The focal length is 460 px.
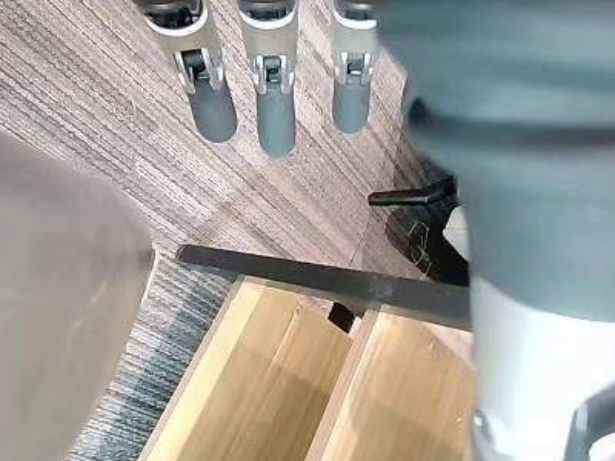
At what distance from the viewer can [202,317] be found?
1.856 feet

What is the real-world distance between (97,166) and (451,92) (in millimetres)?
480

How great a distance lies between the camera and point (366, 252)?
2.656 ft

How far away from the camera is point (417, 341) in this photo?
13.73 inches

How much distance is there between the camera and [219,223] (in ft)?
1.91

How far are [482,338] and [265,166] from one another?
1.918 feet

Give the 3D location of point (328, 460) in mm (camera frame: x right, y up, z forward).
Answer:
(14, -155, 321)

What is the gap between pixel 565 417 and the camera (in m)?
0.07

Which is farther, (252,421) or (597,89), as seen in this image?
(252,421)

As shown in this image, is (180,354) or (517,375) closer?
(517,375)

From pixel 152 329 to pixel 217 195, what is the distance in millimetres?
176

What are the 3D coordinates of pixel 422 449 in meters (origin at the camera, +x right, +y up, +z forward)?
(0.083, -0.159, 0.348)

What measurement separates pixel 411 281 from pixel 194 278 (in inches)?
12.27

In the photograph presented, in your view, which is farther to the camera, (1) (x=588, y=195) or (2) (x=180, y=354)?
(2) (x=180, y=354)

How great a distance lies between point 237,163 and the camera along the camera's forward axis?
60.2cm

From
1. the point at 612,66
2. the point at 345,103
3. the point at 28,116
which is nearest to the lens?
the point at 612,66

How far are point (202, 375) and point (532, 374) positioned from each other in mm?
428

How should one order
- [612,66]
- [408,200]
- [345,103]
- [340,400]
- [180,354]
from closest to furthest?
1. [612,66]
2. [345,103]
3. [340,400]
4. [180,354]
5. [408,200]

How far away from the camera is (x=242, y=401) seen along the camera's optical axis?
0.48 m

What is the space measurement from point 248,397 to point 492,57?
0.48 meters

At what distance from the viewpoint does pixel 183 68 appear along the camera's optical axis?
14.1 centimetres

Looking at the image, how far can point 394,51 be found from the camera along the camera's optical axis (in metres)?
0.05

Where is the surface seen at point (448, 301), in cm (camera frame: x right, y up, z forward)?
(9.0, -4.5, 30.0)
